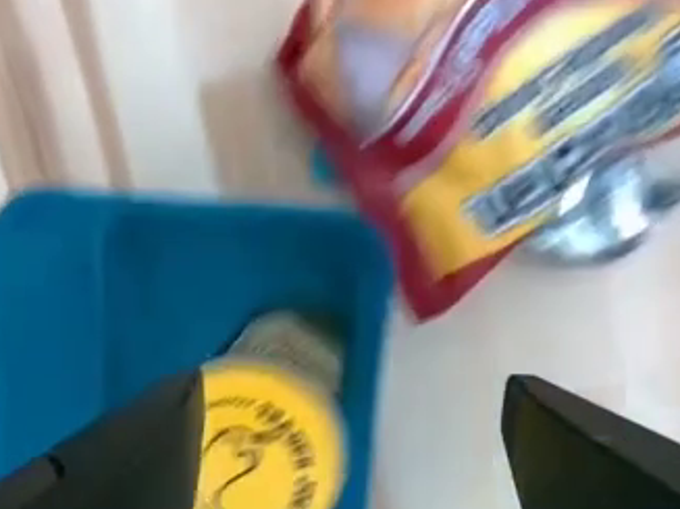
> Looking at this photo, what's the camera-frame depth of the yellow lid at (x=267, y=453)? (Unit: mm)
159
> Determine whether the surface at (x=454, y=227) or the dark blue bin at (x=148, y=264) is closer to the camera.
surface at (x=454, y=227)
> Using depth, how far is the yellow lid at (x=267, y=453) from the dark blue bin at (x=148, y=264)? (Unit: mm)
134
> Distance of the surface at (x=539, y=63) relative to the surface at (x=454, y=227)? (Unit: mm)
54
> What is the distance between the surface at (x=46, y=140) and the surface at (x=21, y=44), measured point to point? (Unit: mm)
38
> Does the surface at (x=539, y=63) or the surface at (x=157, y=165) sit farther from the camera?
surface at (x=157, y=165)
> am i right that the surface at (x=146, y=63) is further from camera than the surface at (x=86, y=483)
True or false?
True.
